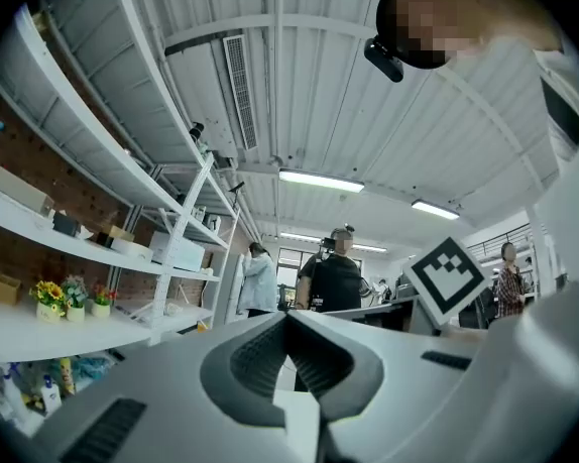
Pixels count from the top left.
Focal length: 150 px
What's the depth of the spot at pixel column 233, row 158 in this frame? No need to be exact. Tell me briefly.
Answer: Roughly 2.1 m.
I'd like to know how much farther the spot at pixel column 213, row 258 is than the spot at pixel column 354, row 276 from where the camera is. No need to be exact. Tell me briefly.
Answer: Roughly 1.5 m.
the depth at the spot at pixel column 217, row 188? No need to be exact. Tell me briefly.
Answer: About 1.4 m from the camera.
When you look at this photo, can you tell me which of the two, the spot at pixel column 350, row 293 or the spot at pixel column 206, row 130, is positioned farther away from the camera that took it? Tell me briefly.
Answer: I'd go with the spot at pixel column 206, row 130.
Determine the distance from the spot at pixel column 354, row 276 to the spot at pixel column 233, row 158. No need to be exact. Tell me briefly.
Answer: I get 2.2 m.
